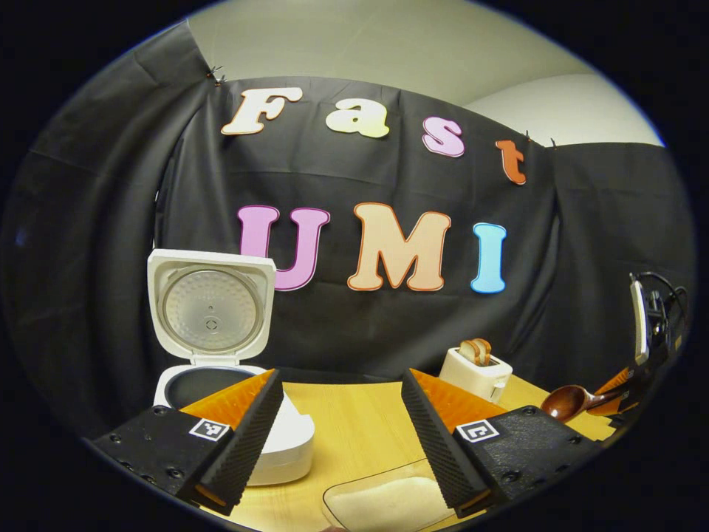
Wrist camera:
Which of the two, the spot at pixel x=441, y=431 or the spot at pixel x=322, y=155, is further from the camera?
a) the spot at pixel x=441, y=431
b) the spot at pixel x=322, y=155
b
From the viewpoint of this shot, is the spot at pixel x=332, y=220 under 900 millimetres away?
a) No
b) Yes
b
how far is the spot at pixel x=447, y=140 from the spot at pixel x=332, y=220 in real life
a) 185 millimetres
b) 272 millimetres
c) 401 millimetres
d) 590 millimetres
d
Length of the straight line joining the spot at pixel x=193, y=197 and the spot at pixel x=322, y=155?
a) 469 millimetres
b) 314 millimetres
a
